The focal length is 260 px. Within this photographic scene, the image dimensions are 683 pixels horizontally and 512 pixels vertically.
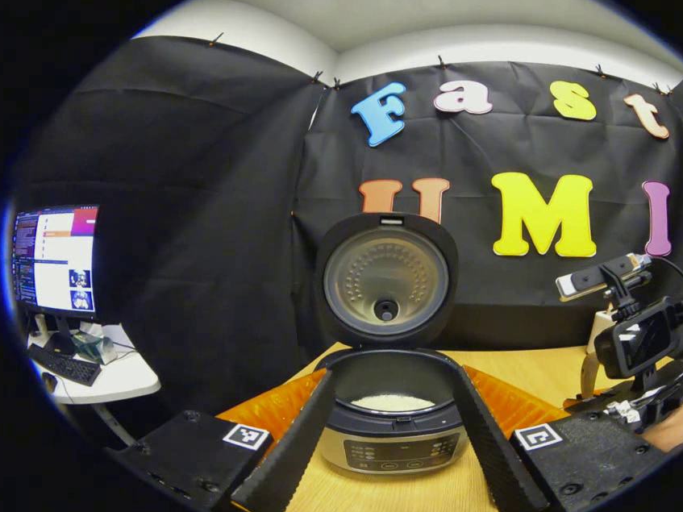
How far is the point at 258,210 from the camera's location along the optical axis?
2.933ft

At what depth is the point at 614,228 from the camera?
0.401 meters

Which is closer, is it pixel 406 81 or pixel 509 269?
pixel 509 269

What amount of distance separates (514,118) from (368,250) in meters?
0.737

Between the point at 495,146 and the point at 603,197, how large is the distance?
0.387 m

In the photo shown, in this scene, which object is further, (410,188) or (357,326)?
(410,188)

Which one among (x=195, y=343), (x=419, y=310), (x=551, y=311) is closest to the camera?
(x=419, y=310)

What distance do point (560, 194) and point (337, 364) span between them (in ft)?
2.433

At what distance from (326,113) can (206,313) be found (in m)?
1.009

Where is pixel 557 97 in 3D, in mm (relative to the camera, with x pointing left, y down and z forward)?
(-667, -640, 460)

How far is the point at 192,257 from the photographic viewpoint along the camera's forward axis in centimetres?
76.2

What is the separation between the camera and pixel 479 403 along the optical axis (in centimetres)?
8.4

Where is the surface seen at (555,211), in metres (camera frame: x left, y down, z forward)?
(-0.582, -0.152, 0.514)

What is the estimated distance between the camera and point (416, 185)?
2.468 feet

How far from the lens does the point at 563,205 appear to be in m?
0.500

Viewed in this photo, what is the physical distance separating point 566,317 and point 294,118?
4.269ft

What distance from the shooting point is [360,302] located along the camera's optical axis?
15.12 inches

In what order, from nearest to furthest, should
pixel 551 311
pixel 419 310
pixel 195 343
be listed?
pixel 419 310, pixel 551 311, pixel 195 343

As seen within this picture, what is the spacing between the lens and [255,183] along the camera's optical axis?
2.885 feet

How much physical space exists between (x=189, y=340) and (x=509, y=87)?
150.4cm

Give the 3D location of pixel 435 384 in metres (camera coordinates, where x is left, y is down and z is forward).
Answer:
(-0.124, 0.210, 0.305)

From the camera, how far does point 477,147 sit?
0.646 meters
